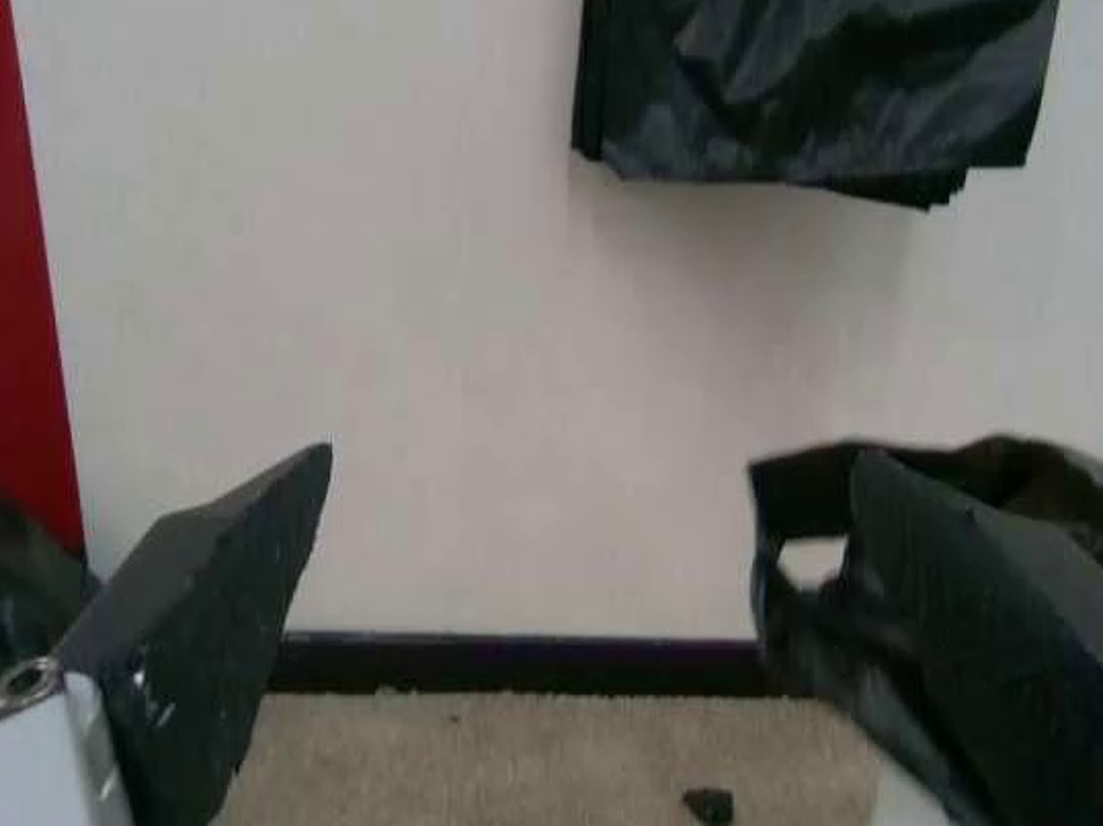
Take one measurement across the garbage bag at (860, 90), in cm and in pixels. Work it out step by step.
Real size ≈ 30.5 cm
Endpoints: (577, 90), (1042, 90)
Size in pixels = 1042 - 577 = 465 px
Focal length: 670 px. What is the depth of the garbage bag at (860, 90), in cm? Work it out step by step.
Distance from the camera = focal length × real size / size in pixels = 670 × 30.5 / 465 = 43.9 cm
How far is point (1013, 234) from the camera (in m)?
0.596
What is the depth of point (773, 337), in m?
0.606
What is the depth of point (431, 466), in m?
0.610
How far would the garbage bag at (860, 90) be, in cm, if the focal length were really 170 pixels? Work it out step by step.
Distance from the camera = focal length × real size / size in pixels = 170 × 30.5 / 465 = 11.2 cm
